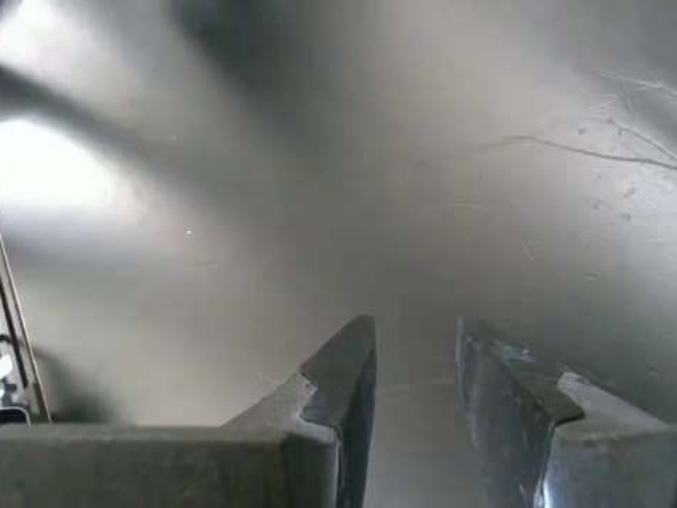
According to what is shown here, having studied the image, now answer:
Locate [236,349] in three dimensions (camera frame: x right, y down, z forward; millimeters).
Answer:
(-47, 44, 218)

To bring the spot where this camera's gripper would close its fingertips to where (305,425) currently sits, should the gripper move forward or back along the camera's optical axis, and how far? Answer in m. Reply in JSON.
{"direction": "back", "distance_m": 0.049}

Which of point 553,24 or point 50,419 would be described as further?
point 50,419

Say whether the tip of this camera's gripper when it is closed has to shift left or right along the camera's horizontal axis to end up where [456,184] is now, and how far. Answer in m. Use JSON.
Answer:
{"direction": "right", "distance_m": 0.027}

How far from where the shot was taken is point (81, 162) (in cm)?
32.6

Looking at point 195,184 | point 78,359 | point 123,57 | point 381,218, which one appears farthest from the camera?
point 123,57

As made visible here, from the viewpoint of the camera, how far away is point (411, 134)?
7.39 inches

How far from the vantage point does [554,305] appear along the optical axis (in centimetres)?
14.6

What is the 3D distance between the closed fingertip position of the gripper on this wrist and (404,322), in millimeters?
67

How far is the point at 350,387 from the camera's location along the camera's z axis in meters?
0.070

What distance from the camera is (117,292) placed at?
0.275m

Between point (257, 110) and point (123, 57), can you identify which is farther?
point (123, 57)

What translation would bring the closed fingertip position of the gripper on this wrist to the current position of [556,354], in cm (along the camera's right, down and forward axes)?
(5.2, 1.3, 3.5)

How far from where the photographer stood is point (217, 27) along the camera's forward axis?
272mm

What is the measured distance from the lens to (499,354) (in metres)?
0.080

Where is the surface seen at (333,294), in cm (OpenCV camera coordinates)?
(-0.2, 1.7, 19.4)

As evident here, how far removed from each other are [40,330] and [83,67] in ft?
0.629

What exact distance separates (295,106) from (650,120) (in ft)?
0.496

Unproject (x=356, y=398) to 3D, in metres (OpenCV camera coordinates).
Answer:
(0.003, 0.022, 0.071)

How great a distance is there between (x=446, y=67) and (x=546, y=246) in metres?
0.085

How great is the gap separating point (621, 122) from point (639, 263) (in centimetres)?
4.7

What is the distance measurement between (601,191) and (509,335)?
0.184 feet

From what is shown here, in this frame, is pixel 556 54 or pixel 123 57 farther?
pixel 123 57

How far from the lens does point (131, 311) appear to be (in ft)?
0.871

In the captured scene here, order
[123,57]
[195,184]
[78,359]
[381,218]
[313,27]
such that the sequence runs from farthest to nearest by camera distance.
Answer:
[123,57] → [78,359] → [195,184] → [313,27] → [381,218]

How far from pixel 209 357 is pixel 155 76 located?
18.3 cm

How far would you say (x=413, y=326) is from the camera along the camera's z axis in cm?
17.2
